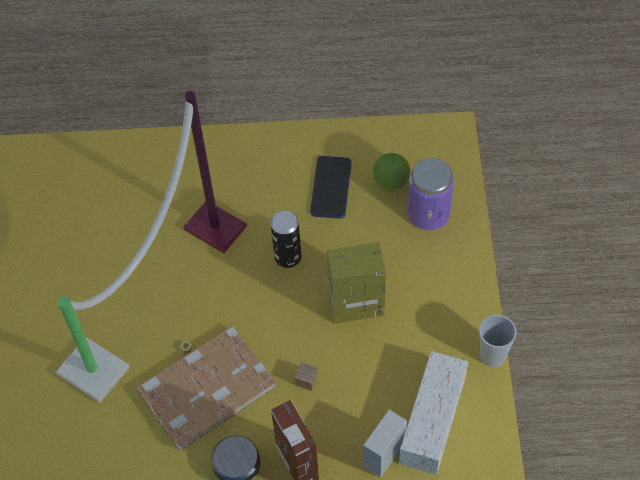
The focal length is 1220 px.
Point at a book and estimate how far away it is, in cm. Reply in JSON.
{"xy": [206, 388], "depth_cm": 223.5}
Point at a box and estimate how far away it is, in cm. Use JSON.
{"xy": [356, 282], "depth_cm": 219.9}
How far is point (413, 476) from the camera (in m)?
2.15
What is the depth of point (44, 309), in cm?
235.5
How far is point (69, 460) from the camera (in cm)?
219.0
